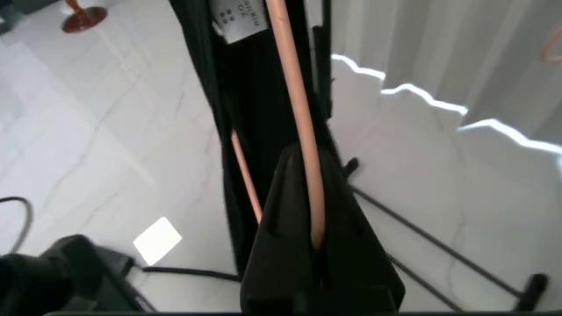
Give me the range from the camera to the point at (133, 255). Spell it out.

Forty-six inches.

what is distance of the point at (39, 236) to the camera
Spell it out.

Fifty-one inches.

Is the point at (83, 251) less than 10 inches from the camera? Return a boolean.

False

